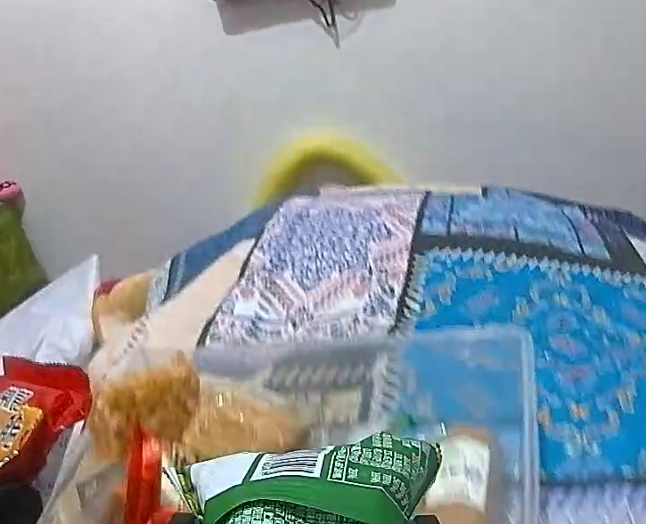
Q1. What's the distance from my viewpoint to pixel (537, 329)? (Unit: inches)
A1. Estimated at 16.2 inches.

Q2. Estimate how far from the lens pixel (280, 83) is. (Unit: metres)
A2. Maybe 1.321 metres.

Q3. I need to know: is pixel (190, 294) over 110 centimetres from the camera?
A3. no

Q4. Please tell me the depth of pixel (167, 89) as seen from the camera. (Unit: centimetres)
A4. I'd estimate 137.4 centimetres.

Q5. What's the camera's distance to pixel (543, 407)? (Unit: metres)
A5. About 0.314 metres from the camera.

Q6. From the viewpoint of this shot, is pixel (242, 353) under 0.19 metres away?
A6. no

